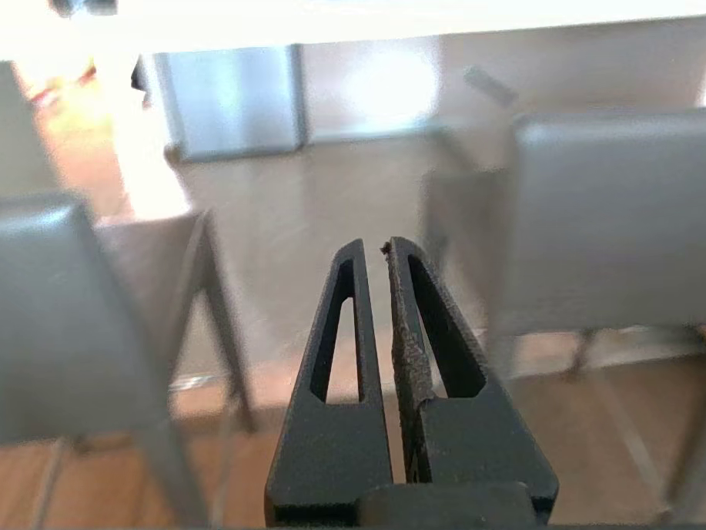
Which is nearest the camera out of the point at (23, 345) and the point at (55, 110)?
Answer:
When the point at (23, 345) and the point at (55, 110) are compared by distance to the camera, the closer is the point at (23, 345).
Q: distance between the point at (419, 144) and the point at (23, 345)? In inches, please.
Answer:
The direct distance between the point at (419, 144) and the point at (23, 345) works out to 91 inches.
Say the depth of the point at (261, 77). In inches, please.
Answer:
The range from the camera to the point at (261, 77) is 90 inches.
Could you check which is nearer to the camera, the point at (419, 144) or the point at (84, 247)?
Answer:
Of the point at (84, 247) and the point at (419, 144), the one nearer the lens is the point at (84, 247).
